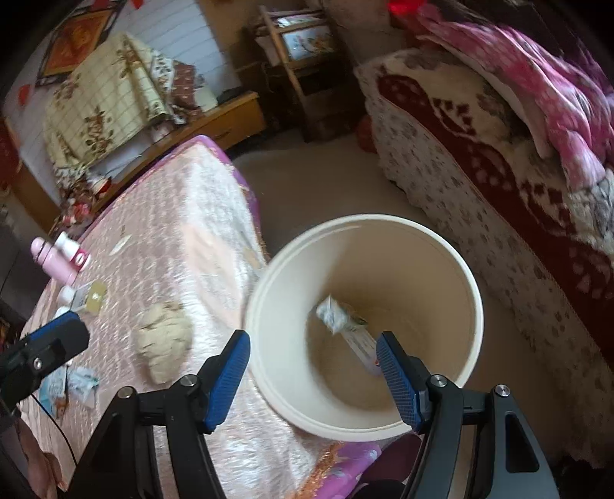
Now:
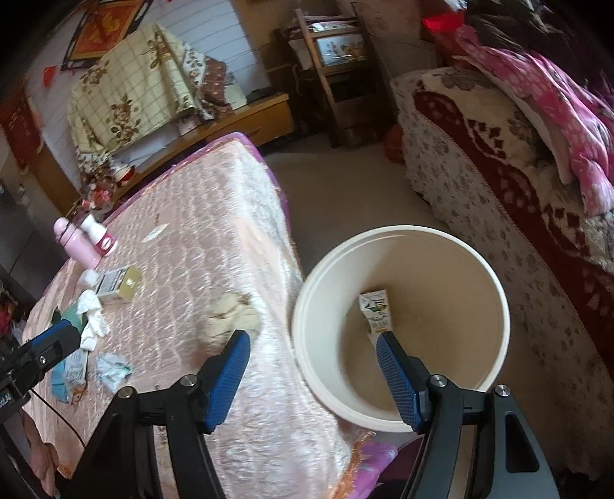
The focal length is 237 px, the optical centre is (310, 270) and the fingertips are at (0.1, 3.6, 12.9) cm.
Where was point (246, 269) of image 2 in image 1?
[188, 276]
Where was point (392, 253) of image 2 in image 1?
[352, 244]
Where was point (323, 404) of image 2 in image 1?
[277, 412]
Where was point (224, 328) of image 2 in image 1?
[151, 339]
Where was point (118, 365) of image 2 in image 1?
[86, 378]
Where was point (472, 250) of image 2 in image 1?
[438, 236]
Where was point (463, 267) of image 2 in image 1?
[430, 255]
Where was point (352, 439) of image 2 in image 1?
[317, 445]
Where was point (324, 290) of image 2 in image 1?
[280, 289]
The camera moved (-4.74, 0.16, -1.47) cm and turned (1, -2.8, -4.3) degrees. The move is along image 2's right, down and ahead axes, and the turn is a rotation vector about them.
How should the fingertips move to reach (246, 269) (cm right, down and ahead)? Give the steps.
In image 1: (188, 276)
Lens distortion: too large to triangulate
Estimated depth ≈ 23.9 cm
Right of the camera ≈ -6.7 cm
Down from the camera ≈ -0.1 cm
Offset = (right, down, depth) - fingertips = (-6.7, -0.1, 23.9) - (0.1, 3.6, 12.9) = (-6.8, -3.7, 11.0) cm
Would closing now pinch that exact spot? no
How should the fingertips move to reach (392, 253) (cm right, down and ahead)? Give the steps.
In image 1: (352, 244)
Lens distortion: too large to triangulate
Estimated depth ≈ 34.4 cm
Right of the camera ≈ 12.3 cm
Down from the camera ≈ -2.7 cm
Offset = (right, down, depth) - fingertips = (12.3, -2.7, 34.4) - (0.1, 3.6, 12.9) = (12.2, -6.3, 21.5) cm
Would closing now pinch that exact spot? no
